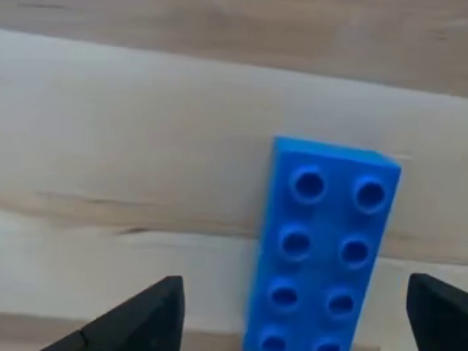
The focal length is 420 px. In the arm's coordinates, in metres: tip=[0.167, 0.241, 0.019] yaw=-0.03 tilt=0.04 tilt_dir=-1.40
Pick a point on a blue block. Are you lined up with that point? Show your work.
Blue block: at (324, 250)
Where the gripper would land: (294, 257)
Gap right in the picture: about 0.009 m
Gap up in the picture: about 0.001 m
Picture right, in the arm's axes = (cos(yaw), sin(yaw)) = (cos(-0.03), sin(-0.03)) = (1.000, -0.030)
Picture up, in the arm's axes = (-sin(yaw), cos(yaw)) = (0.030, 1.000)
Move = gap right * picture right + gap up * picture up = 0.009 * (1.000, -0.030) + 0.001 * (0.030, 1.000) = (0.009, 0.001) m
Goal = tip + move = (0.167, 0.241) + (0.009, 0.001) = (0.176, 0.242) m
Distance to move = sqrt(0.009^2 + 0.001^2) = 0.009 m
Lined up (within 0.02 m)? 0.009 < 0.02, so yes
